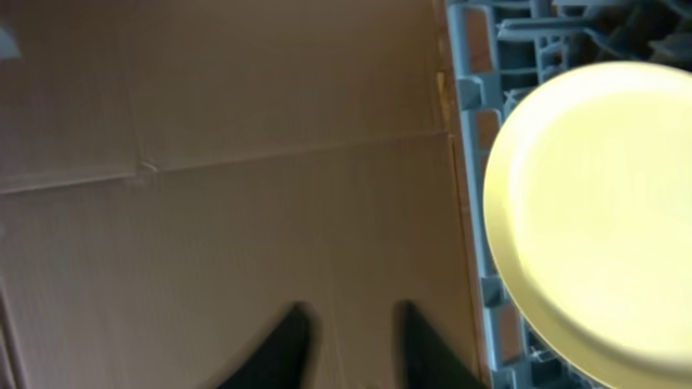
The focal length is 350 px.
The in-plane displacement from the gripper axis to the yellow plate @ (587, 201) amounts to 15.4 cm right and 3.0 cm down.
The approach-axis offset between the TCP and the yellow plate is 12.9 cm.
